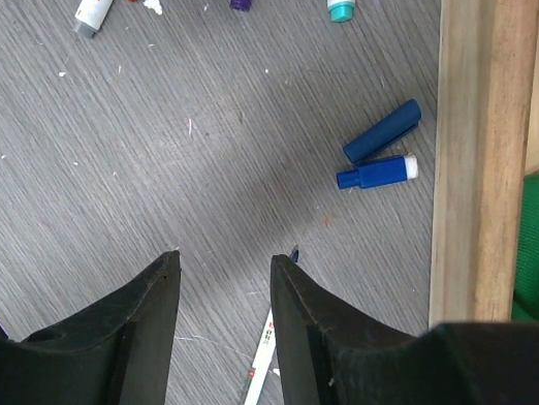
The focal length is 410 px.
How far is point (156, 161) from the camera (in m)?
0.23
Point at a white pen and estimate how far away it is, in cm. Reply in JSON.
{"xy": [261, 363], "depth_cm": 24.8}
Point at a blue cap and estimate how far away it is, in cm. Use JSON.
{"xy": [404, 120], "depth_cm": 20.3}
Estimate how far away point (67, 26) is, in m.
0.22
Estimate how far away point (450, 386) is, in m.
0.04
